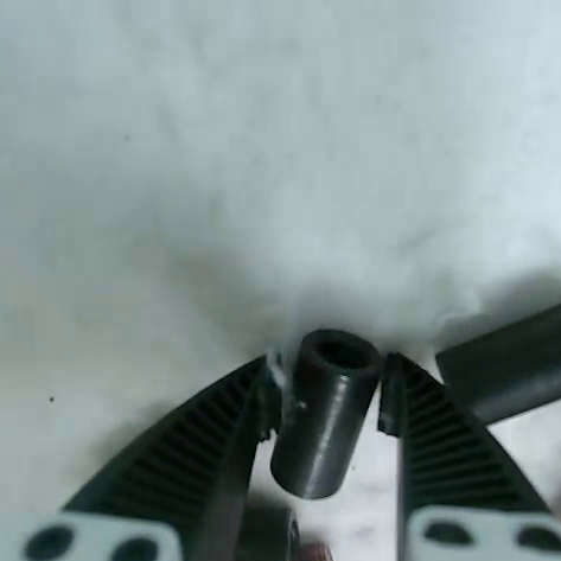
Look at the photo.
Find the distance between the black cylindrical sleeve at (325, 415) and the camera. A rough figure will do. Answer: 11 cm.
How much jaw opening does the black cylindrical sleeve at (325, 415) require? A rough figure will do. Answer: 2 cm.
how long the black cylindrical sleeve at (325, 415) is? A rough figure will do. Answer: 4 cm.
